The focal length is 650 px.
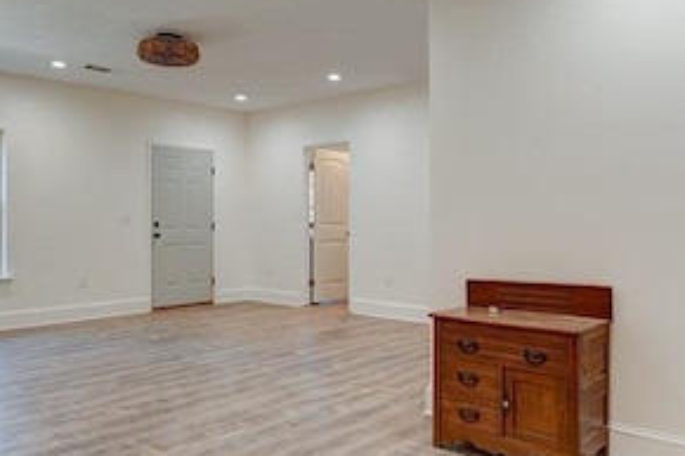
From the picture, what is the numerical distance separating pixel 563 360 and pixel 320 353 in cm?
292

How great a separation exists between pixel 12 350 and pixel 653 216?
4.96m

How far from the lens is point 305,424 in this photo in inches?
140

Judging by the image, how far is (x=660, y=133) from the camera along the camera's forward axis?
2887mm

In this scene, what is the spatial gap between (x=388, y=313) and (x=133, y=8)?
4292 millimetres

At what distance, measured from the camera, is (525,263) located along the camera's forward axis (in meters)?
3.31

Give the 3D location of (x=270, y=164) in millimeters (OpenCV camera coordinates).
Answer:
(-976, -857, 8560)

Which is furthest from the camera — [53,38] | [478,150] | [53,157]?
[53,157]

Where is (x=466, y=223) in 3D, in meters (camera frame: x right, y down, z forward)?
(0.66, -0.03, 3.53)

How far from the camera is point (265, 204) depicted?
8655 millimetres

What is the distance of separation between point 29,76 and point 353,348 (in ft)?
14.1

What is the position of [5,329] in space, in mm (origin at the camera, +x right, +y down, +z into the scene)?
(-3359, 1001, 6371)

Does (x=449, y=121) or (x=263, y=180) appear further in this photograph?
(x=263, y=180)

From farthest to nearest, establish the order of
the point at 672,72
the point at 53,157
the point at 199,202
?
the point at 199,202 → the point at 53,157 → the point at 672,72

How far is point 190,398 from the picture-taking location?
405 centimetres

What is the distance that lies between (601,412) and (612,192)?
99 cm

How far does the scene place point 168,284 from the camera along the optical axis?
312 inches

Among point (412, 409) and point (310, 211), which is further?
point (310, 211)

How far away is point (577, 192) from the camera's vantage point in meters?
3.13

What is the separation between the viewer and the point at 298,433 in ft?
11.1

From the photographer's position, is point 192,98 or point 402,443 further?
point 192,98

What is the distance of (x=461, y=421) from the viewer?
10.2 feet

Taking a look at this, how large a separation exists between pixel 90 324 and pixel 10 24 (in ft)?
10.6
